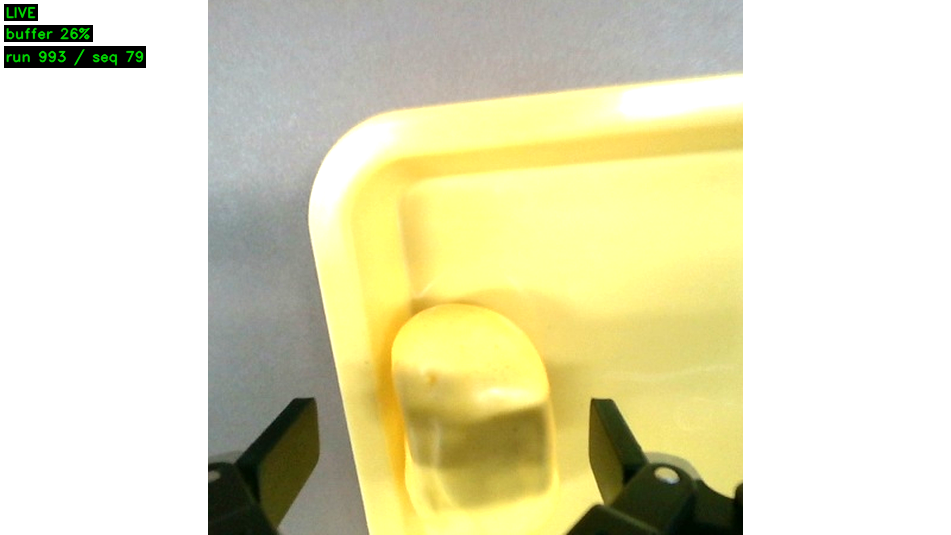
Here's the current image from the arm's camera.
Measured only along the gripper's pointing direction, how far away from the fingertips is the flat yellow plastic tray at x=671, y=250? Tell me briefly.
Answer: About 0.025m along the axis.
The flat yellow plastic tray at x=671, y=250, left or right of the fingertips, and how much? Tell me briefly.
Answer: Approximately 0.085m right.
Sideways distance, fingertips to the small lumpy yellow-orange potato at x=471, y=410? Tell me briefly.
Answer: Approximately 0.006m right.
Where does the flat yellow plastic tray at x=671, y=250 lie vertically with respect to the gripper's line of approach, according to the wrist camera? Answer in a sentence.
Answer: You need 0.062m up.
